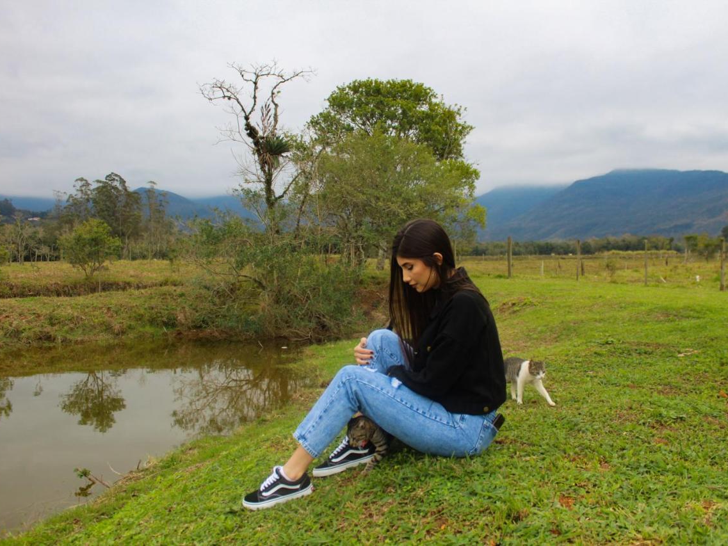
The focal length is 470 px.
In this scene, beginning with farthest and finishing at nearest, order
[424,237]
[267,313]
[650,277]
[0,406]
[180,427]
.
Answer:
[650,277] → [267,313] → [0,406] → [180,427] → [424,237]

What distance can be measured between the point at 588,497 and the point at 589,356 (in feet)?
15.7

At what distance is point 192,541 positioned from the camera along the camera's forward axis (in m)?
3.13

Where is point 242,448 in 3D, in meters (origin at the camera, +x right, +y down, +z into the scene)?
(-1.45, 2.10, 5.68)

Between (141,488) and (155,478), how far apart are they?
1.27 feet

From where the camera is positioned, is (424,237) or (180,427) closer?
(424,237)

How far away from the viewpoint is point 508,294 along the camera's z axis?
1638 cm

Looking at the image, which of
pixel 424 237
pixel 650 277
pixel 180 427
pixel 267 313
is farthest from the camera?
pixel 650 277

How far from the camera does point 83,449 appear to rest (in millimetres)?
7749

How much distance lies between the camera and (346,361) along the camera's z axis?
448 inches

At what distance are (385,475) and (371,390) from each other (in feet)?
2.35

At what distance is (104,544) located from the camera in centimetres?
356

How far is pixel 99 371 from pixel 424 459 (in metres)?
12.2

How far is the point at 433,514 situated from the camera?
113 inches

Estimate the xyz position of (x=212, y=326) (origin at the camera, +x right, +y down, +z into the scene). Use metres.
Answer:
(-5.21, 1.85, 16.35)

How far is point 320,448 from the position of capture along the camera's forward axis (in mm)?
3051

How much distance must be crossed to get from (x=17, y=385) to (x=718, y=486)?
13918 millimetres

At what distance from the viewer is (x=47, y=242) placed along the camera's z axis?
36.3 metres

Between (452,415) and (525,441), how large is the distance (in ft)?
3.30

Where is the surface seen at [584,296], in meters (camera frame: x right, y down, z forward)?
(6.42, 0.68, 13.40)

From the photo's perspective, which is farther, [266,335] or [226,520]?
[266,335]

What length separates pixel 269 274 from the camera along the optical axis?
1571 centimetres

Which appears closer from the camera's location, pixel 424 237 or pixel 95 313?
pixel 424 237
